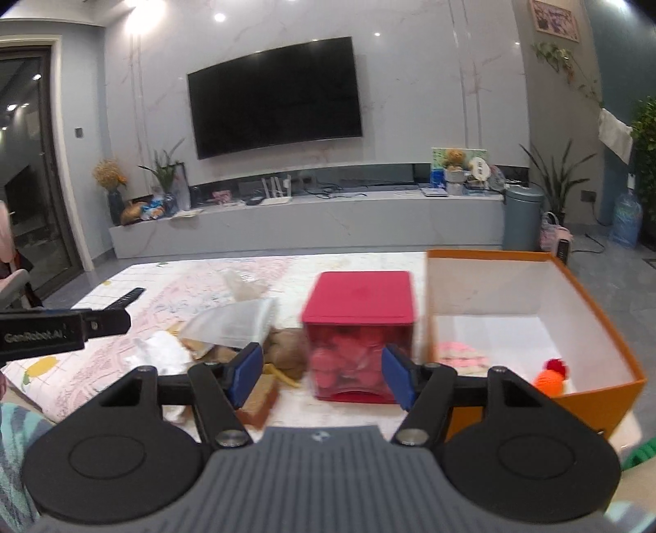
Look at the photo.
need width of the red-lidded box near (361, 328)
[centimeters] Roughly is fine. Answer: ~10 centimeters
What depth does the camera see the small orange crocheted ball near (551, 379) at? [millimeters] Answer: ~257 millimeters
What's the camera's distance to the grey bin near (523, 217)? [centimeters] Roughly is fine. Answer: ~139 centimeters
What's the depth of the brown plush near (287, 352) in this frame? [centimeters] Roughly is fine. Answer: ~36 centimeters
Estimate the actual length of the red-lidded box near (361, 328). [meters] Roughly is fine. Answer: ~0.16 meters
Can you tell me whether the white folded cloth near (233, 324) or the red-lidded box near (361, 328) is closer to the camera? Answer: the red-lidded box
